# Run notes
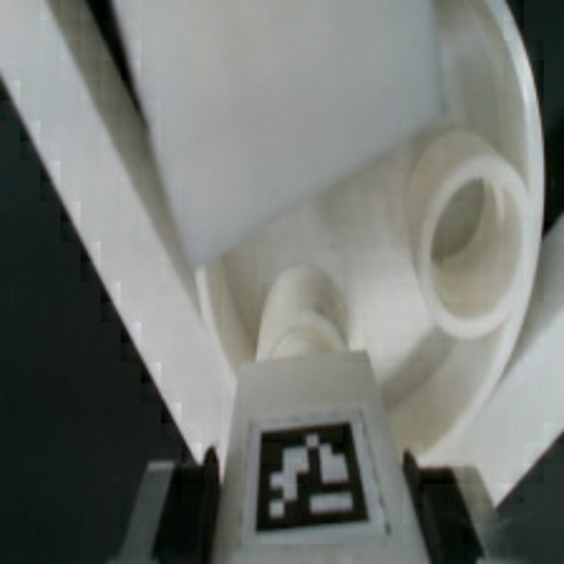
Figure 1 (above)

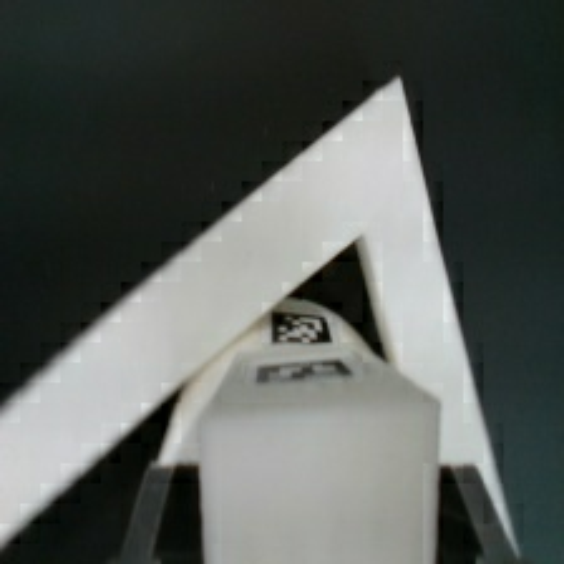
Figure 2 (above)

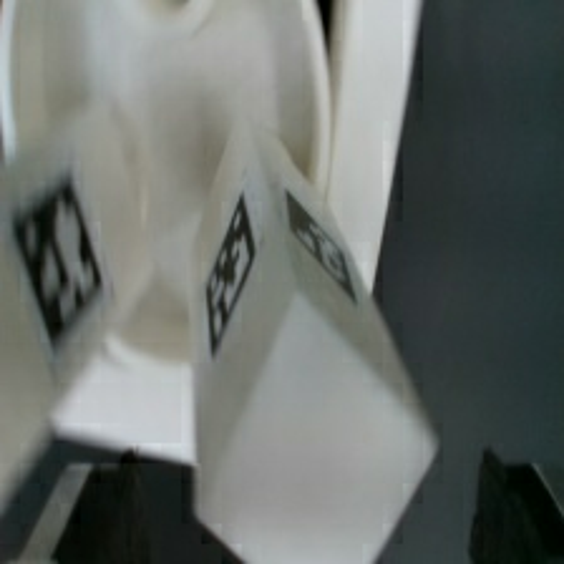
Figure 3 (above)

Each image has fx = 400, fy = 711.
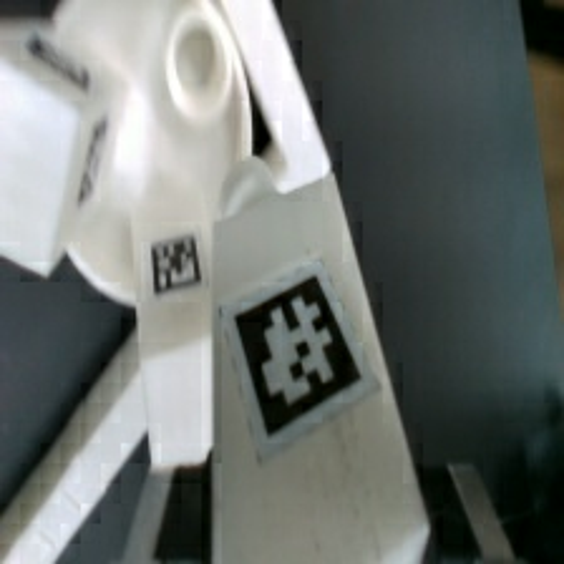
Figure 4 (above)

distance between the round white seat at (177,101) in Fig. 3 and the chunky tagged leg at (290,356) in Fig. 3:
9.1 cm
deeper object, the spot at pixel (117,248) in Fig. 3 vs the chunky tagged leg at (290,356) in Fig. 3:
The spot at pixel (117,248) in Fig. 3
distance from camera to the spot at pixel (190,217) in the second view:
15.3 cm
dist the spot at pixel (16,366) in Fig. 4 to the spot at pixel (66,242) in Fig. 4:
11.7 cm
